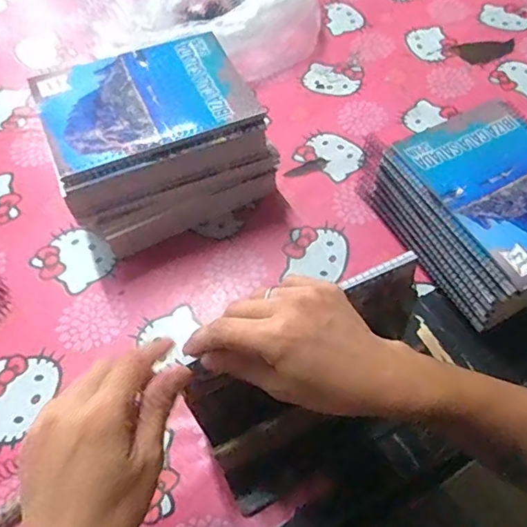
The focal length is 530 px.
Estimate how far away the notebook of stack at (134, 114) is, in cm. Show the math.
Edges: (48, 138), (244, 79)
Actual size ≈ 20.4 cm
Apparent size = √((244 - 48)² + (138 - 79)²) = 205 px
Distance from the camera = focal length · actual size / apparent size = 530 · 20.4 / 205 = 52.7 cm
